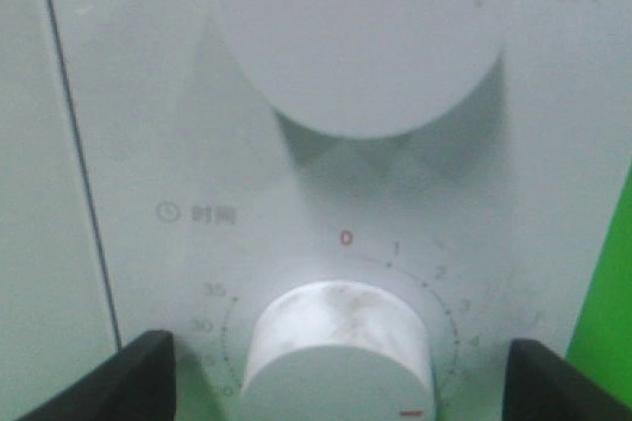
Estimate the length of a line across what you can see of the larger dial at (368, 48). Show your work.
Actual span ~ 3.5 cm
Opposite edges: (229, 48), (499, 48)
Span in pixels = 499 - 229 = 270 px
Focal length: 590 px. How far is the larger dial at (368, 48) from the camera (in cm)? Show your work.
Distance from the camera = focal length * actual span / span in pixels = 590 * 3.5 / 270 = 7.6 cm
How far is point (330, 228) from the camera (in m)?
0.109
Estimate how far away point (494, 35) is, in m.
0.077
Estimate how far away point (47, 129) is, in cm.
10.1
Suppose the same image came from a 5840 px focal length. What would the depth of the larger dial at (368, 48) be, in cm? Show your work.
Distance from the camera = focal length * actual span / span in pixels = 5840 * 3.5 / 270 = 75.7 cm
